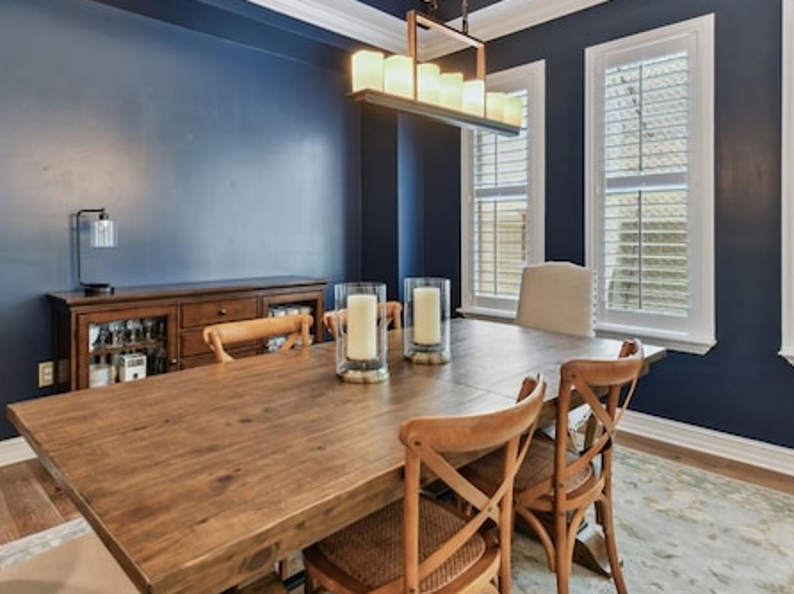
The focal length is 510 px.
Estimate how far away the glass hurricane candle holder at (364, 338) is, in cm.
164.0
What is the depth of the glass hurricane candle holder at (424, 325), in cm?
190.3
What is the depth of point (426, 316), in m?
1.899
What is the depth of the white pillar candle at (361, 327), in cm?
163.4
